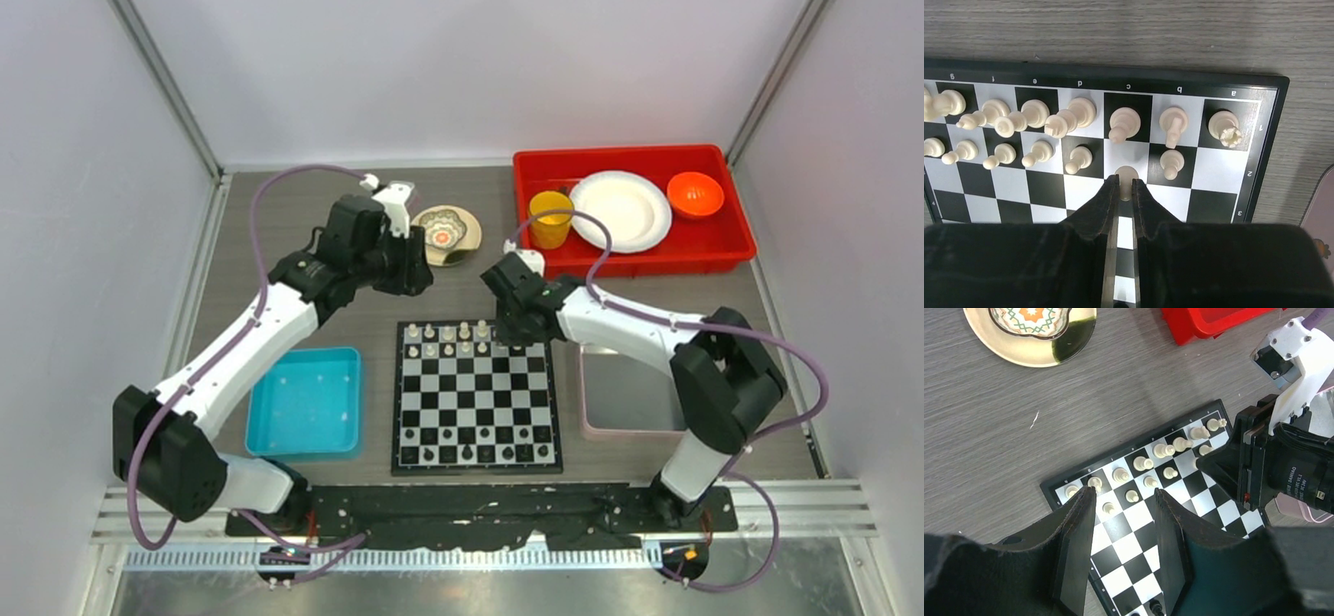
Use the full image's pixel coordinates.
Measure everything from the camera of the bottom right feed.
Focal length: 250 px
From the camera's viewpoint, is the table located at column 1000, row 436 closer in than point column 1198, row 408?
Yes
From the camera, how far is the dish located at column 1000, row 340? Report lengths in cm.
29.5
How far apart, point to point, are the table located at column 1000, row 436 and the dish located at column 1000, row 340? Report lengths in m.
0.113
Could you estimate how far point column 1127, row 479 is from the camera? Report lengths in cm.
33.1
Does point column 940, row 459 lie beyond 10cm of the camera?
Yes
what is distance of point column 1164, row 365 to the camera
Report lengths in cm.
36.1
